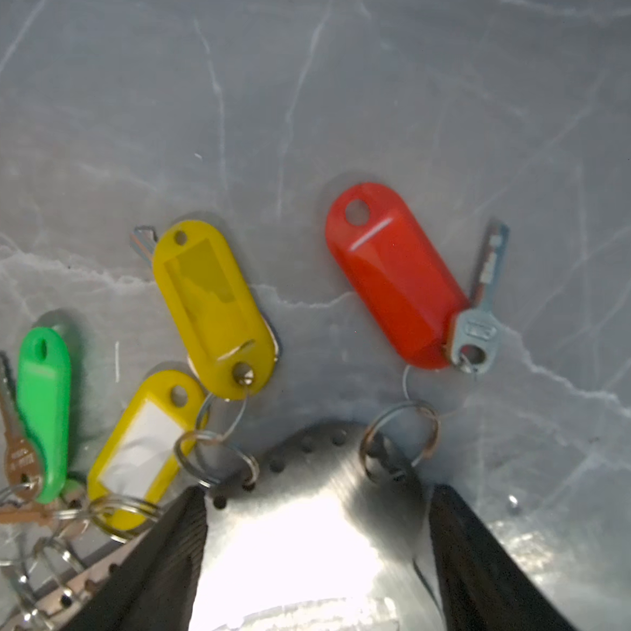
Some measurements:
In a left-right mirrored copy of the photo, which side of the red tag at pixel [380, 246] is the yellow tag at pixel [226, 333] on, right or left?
right

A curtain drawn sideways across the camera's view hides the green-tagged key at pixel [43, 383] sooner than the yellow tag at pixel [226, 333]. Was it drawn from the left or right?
left

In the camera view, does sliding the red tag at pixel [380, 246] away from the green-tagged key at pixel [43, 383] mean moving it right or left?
right

